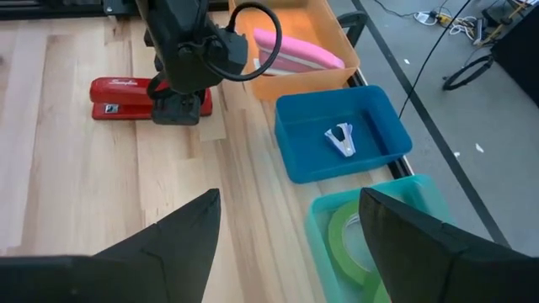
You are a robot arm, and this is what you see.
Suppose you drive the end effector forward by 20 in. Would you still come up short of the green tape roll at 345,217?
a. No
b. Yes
a
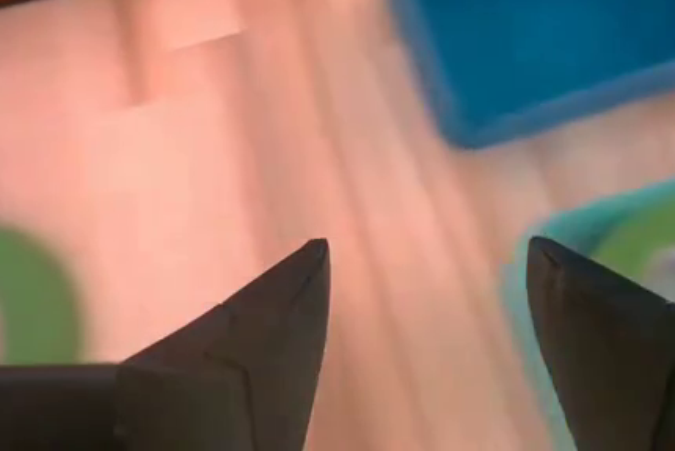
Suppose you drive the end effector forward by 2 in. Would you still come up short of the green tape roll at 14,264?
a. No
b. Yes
b
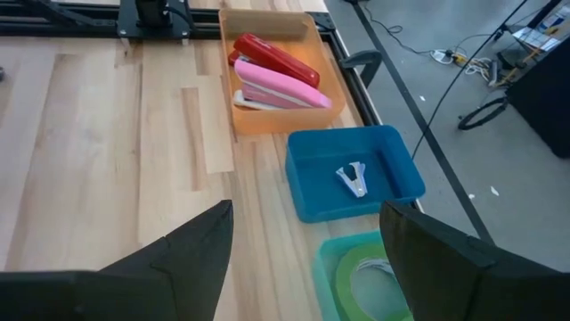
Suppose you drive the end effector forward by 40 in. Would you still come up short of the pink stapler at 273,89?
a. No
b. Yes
a
